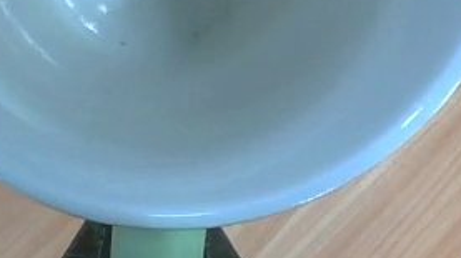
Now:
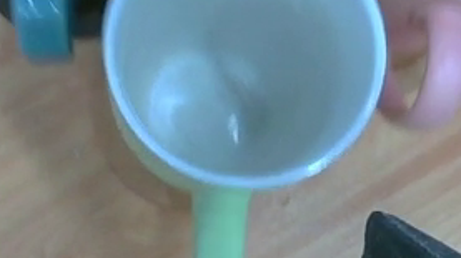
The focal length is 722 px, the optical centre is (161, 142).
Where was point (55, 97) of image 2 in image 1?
out of view
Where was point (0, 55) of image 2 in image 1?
out of view
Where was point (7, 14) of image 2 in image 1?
out of view
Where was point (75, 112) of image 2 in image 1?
out of view
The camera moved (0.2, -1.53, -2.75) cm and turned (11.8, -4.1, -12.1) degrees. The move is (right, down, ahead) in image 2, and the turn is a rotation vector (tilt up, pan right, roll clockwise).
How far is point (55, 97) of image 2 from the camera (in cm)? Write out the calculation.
Match in image 1: out of view, so can't triangulate
Depth by eye ~ 30.9 cm
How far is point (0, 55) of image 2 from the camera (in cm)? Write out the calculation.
Match in image 1: out of view, so can't triangulate
Depth by eye ~ 31.0 cm
